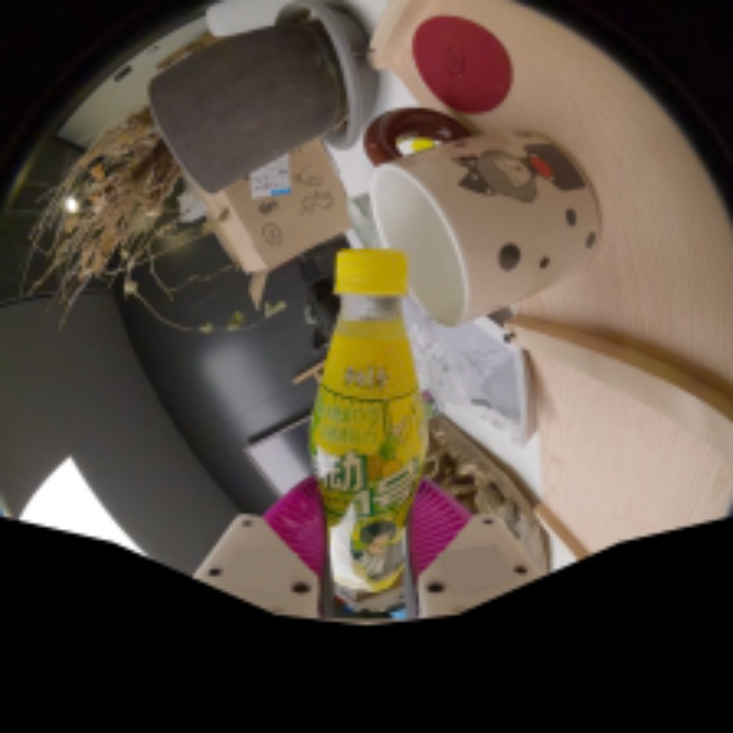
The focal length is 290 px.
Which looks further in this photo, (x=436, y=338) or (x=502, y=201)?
(x=436, y=338)

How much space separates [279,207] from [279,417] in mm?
2172

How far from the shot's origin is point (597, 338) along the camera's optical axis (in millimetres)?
131

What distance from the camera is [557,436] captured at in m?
0.23

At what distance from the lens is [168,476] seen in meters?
1.86

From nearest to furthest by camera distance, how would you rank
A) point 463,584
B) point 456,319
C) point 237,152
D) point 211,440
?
1. point 463,584
2. point 456,319
3. point 237,152
4. point 211,440

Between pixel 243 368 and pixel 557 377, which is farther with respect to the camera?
pixel 243 368

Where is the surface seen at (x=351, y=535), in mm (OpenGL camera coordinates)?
(-7, -78, -115)

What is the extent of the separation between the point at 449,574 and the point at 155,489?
2.47 m

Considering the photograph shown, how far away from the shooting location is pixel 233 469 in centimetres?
248.2

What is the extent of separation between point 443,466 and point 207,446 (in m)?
2.56

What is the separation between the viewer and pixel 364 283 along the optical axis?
0.313 ft

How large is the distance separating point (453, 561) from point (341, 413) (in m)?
0.07

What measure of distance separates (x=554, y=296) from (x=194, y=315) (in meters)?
2.57

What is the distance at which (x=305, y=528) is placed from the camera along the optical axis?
0.302ft

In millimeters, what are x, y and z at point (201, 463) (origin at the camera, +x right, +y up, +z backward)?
(-1680, -987, -2422)

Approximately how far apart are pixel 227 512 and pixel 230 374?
1434 mm

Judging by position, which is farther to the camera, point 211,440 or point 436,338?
point 211,440

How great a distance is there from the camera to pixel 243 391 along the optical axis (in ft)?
7.64

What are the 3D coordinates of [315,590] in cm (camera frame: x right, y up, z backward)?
(-1.4, -6.1, -5.9)

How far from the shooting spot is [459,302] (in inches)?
5.28

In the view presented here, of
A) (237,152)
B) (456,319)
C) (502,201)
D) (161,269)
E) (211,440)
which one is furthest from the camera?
(211,440)

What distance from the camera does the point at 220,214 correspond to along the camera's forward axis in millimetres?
465
